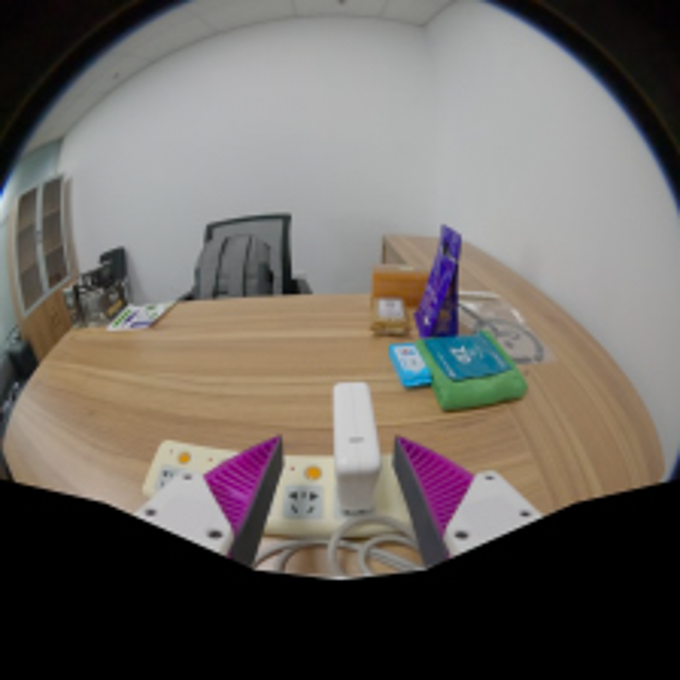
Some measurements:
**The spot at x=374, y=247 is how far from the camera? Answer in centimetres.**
The depth is 161.9 centimetres.

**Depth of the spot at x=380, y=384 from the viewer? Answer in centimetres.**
Roughly 36.4 centimetres from the viewpoint.

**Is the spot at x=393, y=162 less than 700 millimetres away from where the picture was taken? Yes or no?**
no

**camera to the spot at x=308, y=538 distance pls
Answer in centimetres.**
17.3 centimetres from the camera.

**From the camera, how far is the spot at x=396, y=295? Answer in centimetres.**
I'd say 54.0 centimetres.

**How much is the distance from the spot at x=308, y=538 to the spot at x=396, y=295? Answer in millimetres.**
Best guess: 469 millimetres.

